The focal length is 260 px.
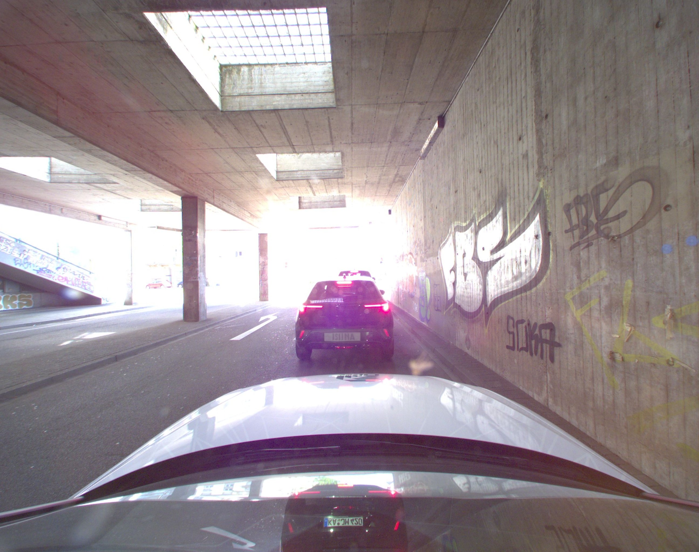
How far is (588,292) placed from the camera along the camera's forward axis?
2.29 meters

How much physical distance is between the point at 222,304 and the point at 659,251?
16688mm

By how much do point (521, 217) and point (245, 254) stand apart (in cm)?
5000

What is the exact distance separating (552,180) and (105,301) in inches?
856

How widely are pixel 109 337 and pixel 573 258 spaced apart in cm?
903

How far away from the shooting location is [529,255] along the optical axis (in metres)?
3.05

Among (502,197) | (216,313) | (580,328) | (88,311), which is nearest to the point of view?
(580,328)

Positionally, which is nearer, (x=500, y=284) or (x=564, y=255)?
(x=564, y=255)

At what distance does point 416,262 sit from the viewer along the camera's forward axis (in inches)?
332

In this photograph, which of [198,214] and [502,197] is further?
[198,214]

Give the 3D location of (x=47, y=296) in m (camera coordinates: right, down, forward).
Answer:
(-16.91, 1.19, 14.41)

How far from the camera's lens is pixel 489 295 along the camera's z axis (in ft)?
13.0

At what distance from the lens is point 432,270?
6.74 metres

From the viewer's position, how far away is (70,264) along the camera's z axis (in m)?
15.6

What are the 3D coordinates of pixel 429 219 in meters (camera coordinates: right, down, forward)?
(1.96, -1.41, 6.81)

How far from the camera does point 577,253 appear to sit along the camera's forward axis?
2.39m

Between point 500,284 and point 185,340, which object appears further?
point 185,340

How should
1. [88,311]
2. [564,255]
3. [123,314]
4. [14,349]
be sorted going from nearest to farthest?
1. [564,255]
2. [14,349]
3. [123,314]
4. [88,311]

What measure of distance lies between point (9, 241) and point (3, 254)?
2.01 feet

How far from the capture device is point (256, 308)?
12047 mm

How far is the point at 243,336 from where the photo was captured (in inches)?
266

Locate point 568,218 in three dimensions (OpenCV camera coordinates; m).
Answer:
(2.02, -0.52, 2.48)

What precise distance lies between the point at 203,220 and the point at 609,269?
9984 mm
